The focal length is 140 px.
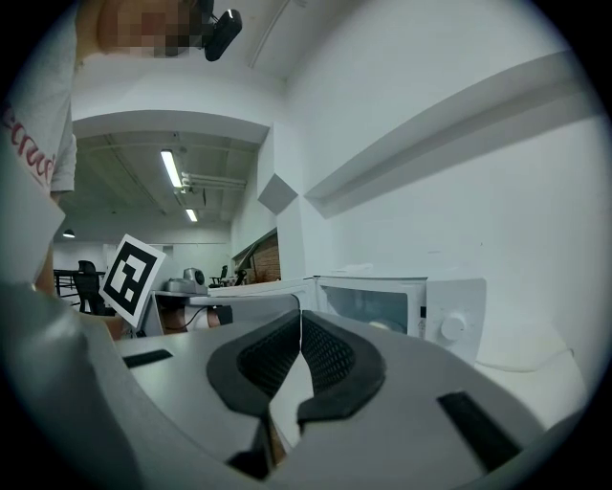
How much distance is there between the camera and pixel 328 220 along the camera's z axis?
0.94 metres

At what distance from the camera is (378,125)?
1.440ft

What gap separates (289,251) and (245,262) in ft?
1.56

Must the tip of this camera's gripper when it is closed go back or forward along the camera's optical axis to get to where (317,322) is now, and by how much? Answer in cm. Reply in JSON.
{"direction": "back", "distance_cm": 1.8}

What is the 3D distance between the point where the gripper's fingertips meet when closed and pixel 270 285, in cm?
31.8

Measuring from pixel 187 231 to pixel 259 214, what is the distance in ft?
16.10

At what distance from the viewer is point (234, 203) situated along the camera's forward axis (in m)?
4.56

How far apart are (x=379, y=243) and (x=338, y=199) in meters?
0.37

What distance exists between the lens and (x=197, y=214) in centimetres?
455.3

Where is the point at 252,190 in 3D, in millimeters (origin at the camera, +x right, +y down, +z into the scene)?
(-902, -866, 2374)

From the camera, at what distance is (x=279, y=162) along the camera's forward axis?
2.864 feet

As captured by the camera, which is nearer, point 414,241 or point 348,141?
point 414,241

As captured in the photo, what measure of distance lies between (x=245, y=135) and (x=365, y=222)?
1.19m

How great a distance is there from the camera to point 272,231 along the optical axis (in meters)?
1.58

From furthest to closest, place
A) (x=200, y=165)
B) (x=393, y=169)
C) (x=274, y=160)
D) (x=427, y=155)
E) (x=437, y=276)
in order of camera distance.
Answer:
(x=200, y=165) > (x=274, y=160) > (x=393, y=169) > (x=427, y=155) > (x=437, y=276)

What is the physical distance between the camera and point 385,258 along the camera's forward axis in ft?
2.00

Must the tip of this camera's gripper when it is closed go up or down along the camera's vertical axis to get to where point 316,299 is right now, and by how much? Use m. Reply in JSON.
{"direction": "down", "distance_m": 0.143}

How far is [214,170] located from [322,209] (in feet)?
10.42

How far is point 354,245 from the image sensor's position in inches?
30.17

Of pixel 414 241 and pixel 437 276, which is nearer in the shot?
pixel 437 276

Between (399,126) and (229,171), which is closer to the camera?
(399,126)

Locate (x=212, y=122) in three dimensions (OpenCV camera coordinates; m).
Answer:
(-0.705, -0.903, 0.813)

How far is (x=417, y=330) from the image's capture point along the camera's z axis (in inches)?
8.35

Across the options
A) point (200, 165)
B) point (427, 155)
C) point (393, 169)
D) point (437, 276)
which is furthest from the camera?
point (200, 165)

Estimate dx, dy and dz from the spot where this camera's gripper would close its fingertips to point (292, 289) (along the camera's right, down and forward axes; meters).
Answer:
(-0.031, 0.098, 0.323)

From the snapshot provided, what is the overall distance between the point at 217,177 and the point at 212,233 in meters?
3.42

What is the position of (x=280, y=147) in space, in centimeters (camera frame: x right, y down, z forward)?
(-16.6, -64.4, 89.8)
